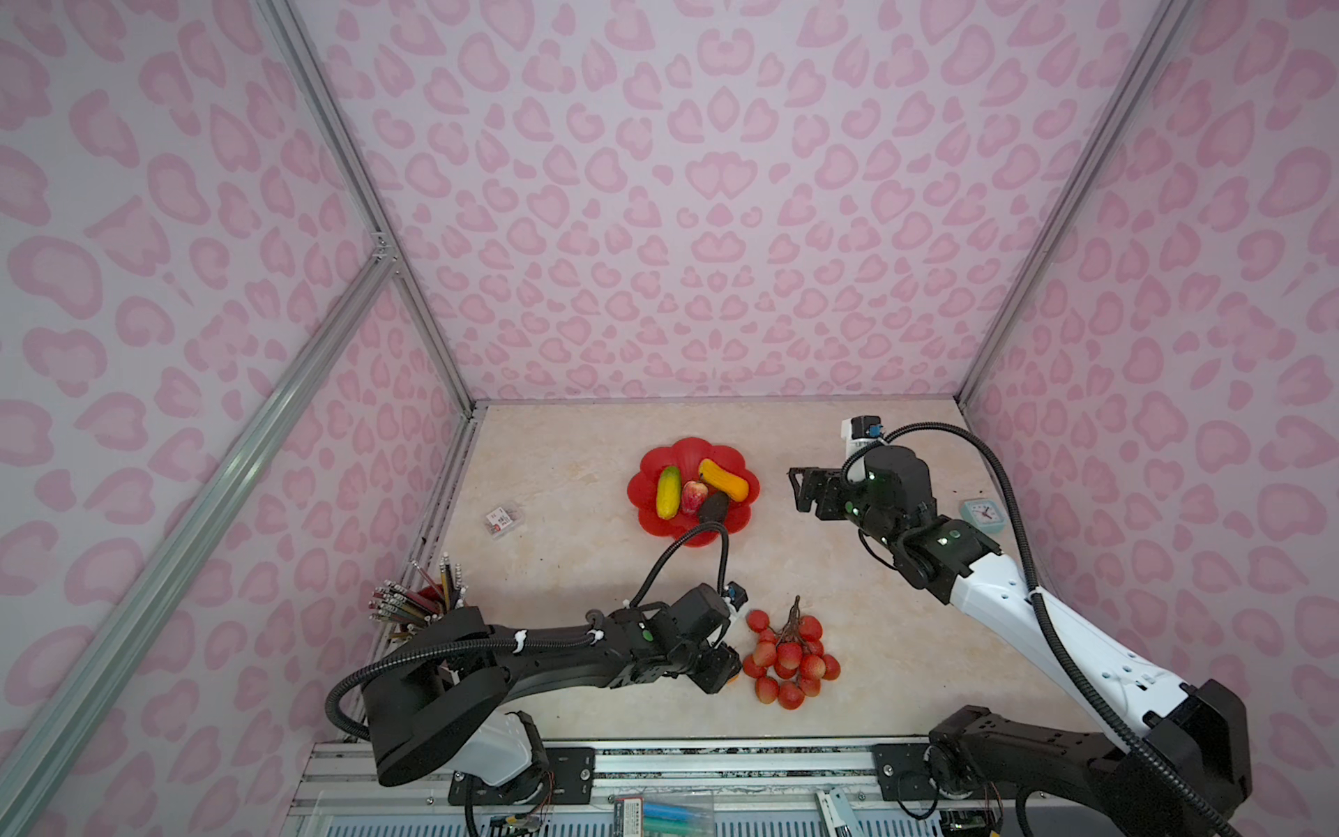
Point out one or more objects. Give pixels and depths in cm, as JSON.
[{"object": "red fake lychee bunch", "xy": [789, 663], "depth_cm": 79.6}, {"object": "yellow fake fruit", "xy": [737, 488], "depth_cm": 102.1}, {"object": "green yellow fake mango", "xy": [667, 488], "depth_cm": 101.8}, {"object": "fake red apple", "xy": [692, 493], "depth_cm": 101.6}, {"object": "dark brown fake fruit", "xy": [713, 508], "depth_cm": 99.2}, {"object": "small clear clip box", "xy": [498, 522], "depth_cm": 99.5}]
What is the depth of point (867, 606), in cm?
91.6
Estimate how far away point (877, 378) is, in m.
1.230
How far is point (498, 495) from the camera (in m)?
1.071
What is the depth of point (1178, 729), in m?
0.394
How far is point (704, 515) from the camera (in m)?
0.981
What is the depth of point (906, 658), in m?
0.855
